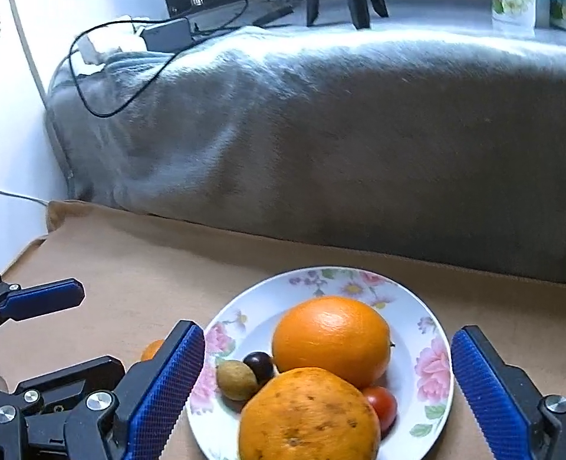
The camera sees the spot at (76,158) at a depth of 0.485 m.
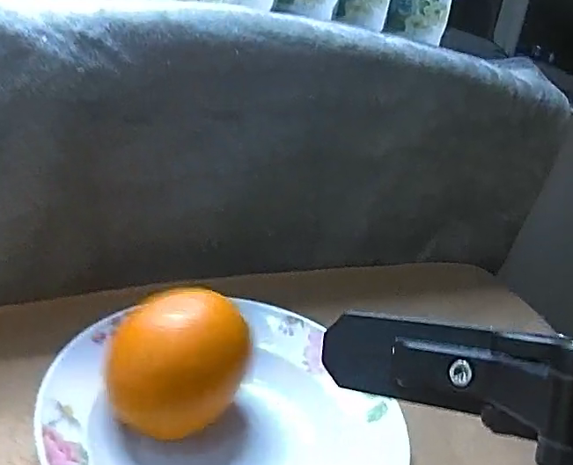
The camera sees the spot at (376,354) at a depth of 0.119 m.
